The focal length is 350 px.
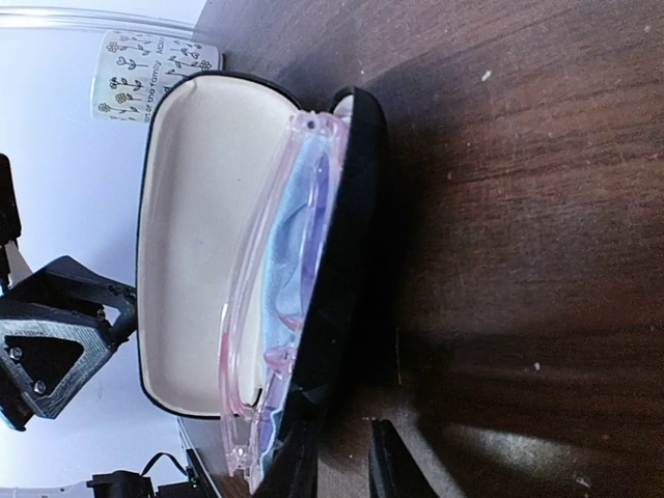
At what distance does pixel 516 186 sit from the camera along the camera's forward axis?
7.3 centimetres

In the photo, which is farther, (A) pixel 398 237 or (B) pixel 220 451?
(B) pixel 220 451

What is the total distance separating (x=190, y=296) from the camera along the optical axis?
0.13 m

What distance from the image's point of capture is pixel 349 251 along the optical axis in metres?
0.07

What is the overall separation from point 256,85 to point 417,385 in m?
0.11

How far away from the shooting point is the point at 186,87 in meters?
0.10

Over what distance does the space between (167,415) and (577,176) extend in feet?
2.22

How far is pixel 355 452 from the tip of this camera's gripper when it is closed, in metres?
0.04

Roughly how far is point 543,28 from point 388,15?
6.3 cm

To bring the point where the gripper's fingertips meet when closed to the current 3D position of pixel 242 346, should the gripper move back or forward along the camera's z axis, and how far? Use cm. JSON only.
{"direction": "forward", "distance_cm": 2.5}

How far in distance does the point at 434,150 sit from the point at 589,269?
0.172ft

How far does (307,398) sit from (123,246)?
55.4 cm

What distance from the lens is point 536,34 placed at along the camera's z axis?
0.210 ft

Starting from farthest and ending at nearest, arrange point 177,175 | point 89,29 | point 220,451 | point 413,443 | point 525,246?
point 89,29 → point 220,451 → point 177,175 → point 413,443 → point 525,246

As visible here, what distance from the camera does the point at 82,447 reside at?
441mm

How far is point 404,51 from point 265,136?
0.05m

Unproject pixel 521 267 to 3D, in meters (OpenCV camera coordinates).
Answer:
(0.041, 0.005, 0.071)

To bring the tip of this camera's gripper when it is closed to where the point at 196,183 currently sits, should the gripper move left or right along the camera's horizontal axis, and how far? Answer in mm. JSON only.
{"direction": "left", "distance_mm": 52}

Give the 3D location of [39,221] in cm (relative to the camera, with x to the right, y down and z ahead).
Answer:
(-48.7, -4.1, 43.4)

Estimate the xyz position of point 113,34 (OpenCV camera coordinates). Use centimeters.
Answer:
(-19.7, -18.7, 22.8)

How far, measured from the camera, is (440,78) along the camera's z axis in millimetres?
90

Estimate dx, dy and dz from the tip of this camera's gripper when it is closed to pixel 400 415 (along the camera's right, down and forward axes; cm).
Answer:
(1.8, -0.2, 0.9)

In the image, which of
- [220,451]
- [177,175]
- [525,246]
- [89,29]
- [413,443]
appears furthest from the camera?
[89,29]

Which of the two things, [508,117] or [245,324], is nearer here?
[508,117]

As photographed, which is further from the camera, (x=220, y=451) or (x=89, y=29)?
(x=89, y=29)

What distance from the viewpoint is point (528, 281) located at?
0.07m

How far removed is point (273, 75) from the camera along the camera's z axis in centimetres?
19.0
